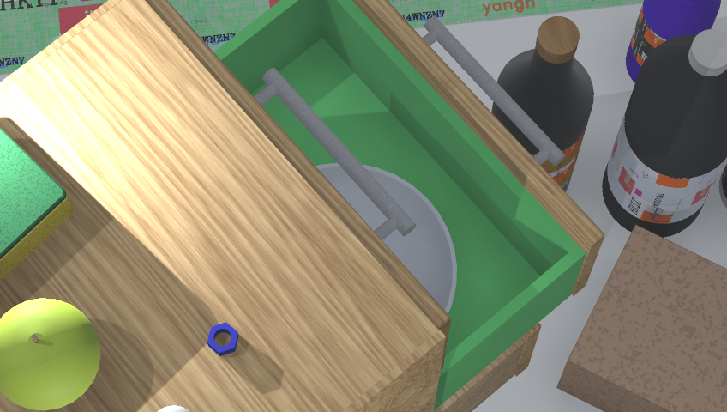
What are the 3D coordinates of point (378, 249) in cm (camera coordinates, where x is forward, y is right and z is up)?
(123.4, 0.9, -2.5)

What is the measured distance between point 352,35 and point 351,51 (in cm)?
3.2

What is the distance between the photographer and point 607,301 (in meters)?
1.664

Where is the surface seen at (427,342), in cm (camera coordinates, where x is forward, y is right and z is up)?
(120.9, 3.7, -7.9)

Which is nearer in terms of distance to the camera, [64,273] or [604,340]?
[64,273]

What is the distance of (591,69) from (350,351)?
68.5 centimetres

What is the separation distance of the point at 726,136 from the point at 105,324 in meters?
0.558

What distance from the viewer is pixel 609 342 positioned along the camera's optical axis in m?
1.653

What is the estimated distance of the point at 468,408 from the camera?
1570 mm

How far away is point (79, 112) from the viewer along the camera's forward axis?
4.110 feet

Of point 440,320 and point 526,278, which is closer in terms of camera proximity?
point 440,320

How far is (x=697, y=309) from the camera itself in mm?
1662

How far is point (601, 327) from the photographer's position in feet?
5.437

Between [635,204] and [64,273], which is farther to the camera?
[635,204]

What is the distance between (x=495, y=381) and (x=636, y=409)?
0.175 m

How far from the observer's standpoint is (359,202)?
58.61 inches

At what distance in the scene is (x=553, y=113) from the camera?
5.216ft
